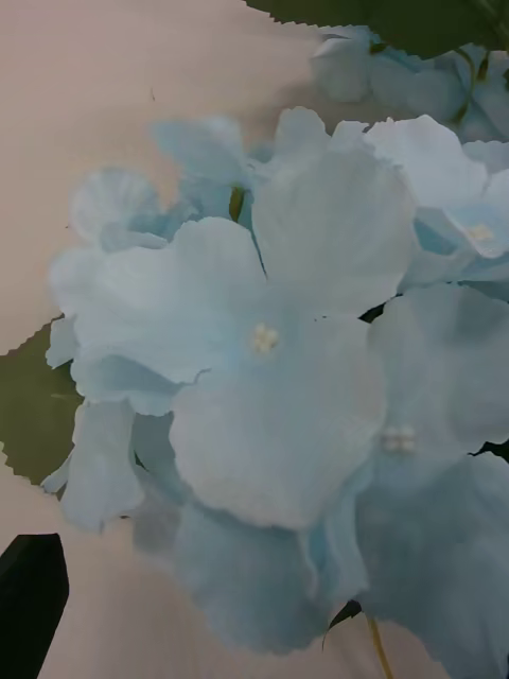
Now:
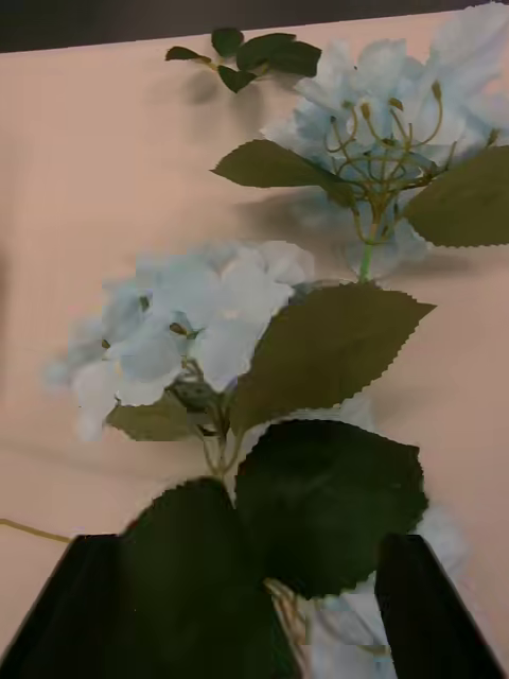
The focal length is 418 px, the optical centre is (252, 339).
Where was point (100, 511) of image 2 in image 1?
out of view
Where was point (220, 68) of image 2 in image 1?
out of view
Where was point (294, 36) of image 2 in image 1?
out of view
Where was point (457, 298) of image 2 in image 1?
out of view
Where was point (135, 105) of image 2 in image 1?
out of view
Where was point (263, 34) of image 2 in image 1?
out of view
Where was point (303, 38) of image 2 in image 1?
out of view
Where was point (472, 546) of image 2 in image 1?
out of view
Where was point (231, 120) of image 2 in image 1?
out of view
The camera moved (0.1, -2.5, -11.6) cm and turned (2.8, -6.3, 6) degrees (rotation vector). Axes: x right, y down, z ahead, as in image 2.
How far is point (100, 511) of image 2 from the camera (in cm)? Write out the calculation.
Match in image 1: out of view, so can't triangulate
Depth ~ 27.6 cm
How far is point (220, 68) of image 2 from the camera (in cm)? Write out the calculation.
Match in image 1: out of view, so can't triangulate
Depth ~ 34.0 cm
